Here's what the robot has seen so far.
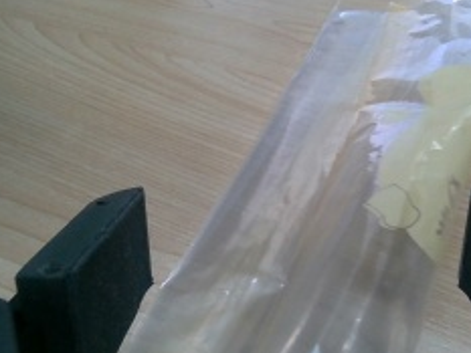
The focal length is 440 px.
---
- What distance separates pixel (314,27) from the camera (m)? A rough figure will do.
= 0.24
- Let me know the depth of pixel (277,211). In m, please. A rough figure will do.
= 0.16
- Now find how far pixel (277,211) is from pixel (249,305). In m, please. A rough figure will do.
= 0.04
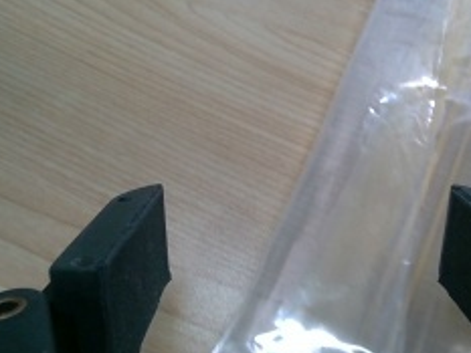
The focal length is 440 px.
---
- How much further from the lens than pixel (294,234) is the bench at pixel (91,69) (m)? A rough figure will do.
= 0.04
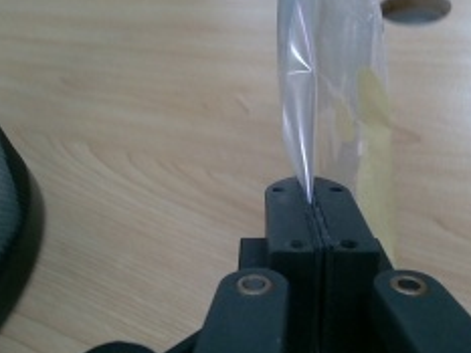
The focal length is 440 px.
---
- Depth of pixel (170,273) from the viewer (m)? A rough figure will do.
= 0.20
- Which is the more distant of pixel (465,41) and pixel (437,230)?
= pixel (465,41)
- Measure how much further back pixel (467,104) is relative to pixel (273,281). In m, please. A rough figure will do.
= 0.16
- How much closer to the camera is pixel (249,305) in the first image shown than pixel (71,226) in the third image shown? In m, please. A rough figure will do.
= 0.10
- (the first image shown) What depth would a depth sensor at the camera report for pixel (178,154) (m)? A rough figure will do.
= 0.19
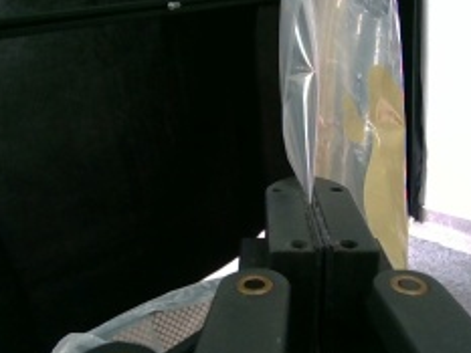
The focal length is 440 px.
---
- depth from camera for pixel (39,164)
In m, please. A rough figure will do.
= 1.06
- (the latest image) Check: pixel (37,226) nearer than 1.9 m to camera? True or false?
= True
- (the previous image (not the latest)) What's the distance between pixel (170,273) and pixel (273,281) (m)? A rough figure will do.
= 0.13
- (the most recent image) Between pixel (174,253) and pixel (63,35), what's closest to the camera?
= pixel (63,35)
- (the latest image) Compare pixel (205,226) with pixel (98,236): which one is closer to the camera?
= pixel (98,236)
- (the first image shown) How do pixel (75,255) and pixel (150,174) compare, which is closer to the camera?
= pixel (75,255)
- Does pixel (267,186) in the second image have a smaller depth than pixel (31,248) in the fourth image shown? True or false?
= True
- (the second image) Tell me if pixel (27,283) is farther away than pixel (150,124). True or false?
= False
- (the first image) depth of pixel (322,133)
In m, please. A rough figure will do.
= 0.19
